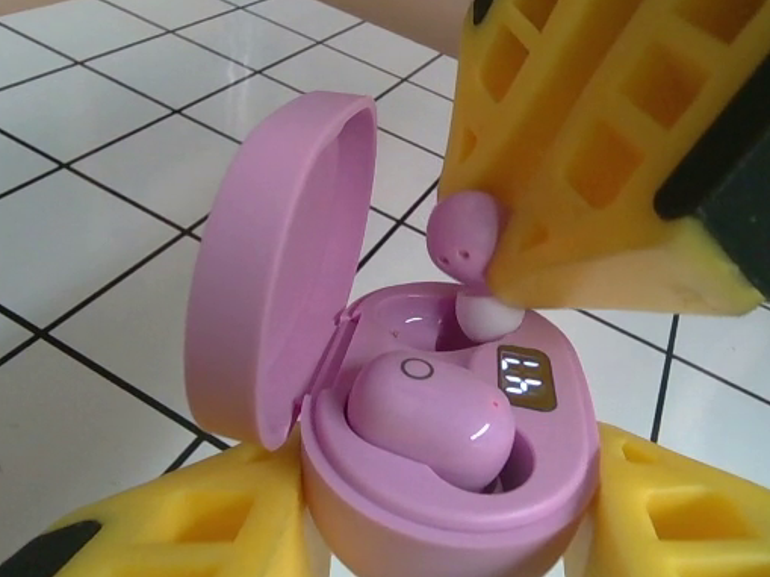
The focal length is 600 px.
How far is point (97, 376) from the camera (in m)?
0.284
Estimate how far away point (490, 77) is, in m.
0.101
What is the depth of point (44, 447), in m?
0.254
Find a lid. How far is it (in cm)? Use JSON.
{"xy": [277, 261], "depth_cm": 5.6}
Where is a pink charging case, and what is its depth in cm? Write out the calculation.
Location: (428, 547)
Opposite edges: (222, 185), (541, 575)
Span in pixels = sqrt((541 - 222)**2 + (575 - 185)**2) = 504 px
Real span ~ 5.6 cm
Distance = focal length * real span / span in pixels = 600 * 5.6 / 504 = 6.7 cm
